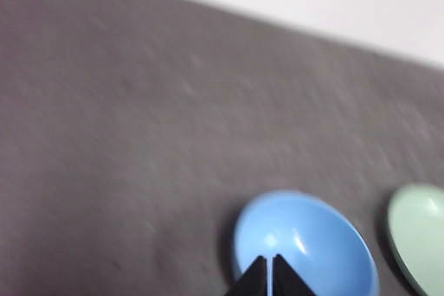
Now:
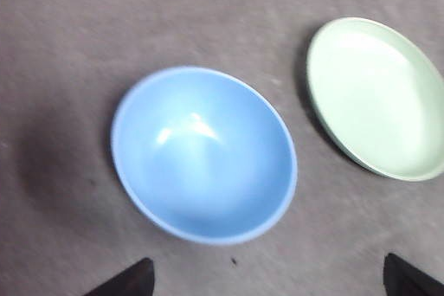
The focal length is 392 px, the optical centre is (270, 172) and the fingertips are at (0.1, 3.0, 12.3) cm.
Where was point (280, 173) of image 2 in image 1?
[360, 291]
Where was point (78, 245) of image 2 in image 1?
out of view
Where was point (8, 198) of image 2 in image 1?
[142, 266]
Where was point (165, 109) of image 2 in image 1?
[275, 224]
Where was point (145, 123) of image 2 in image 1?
[259, 230]
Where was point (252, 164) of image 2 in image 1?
[335, 281]
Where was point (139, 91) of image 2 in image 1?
[262, 203]
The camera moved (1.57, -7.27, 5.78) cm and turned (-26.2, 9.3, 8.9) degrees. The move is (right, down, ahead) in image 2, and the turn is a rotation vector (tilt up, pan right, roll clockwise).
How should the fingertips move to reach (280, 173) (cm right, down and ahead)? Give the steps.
In image 1: (360, 291)
Lens distortion: small
Corrected for the turn = (360, 291) rotated by (26.2, -9.3, -8.9) degrees = (295, 98)
Parallax in y = 98 - 173 = -75 px
Pixels from centre = 98 - 172 = -74 px
Depth = (focal length * move down - pixels from centre * move ahead) / parallax = (392 * (-7.27) - (-74) * 5.78) / (-75) = (-2849.84 - (-427.72)) / (-75) = -2422.12 / (-75) = 32.3 cm
Right of the camera = (x - centre x) * depth / focal length = (280 - 270) * 32.3 / 392 = 0.8 cm
Down from the camera = (y - centre y) * depth / focal length = (173 - 172) * 32.3 / 392 = 0.1 cm
Offset = (right, down, depth) - fingertips = (0.8, 0.1, 32.3) - (0.1, 3.0, 12.3) = (0.7, -2.9, 20.0) cm
If I closed now, would that point be between the fingertips? no
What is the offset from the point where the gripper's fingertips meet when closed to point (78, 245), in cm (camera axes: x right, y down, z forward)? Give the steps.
In image 1: out of view, so can't triangulate
Depth: about 28.1 cm
Right of the camera = (x - centre x) * depth / focal length = (78 - 270) * 28.1 / 392 = -13.8 cm
Down from the camera = (y - centre y) * depth / focal length = (245 - 172) * 28.1 / 392 = 5.2 cm
Offset = (right, down, depth) - fingertips = (-13.8, 5.2, 28.1) - (0.1, 3.0, 12.3) = (-13.9, 2.2, 15.8) cm
If I closed now, would that point be between the fingertips? no
